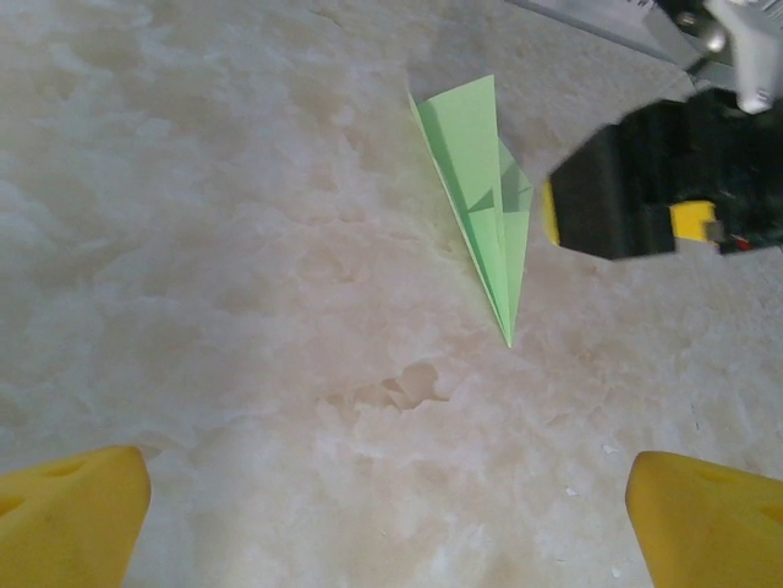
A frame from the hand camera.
Prompt: How far left or right should I steer the arm to line up with the plane at pixel <483, 197>?
Response: Right: 6.9 cm.

Prompt: How far in the gripper's pointing direction does the plane at pixel <483, 197> lie beyond the fingertips?
Response: 27.5 cm.

